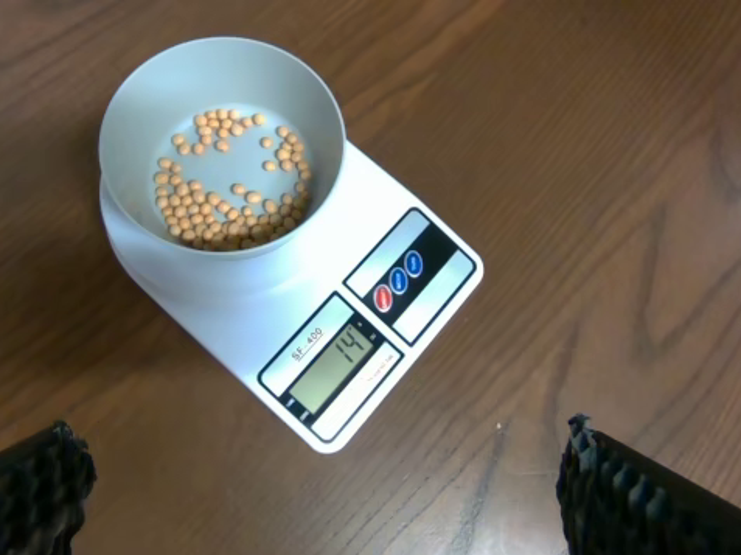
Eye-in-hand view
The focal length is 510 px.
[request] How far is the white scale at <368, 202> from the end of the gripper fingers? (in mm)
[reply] About 231 mm
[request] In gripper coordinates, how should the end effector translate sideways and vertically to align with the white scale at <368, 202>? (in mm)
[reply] Right 26 mm / down 22 mm
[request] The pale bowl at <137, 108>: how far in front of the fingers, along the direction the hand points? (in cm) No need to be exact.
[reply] About 20 cm
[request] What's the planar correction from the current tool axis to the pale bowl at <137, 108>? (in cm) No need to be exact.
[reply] Left 10 cm / up 4 cm
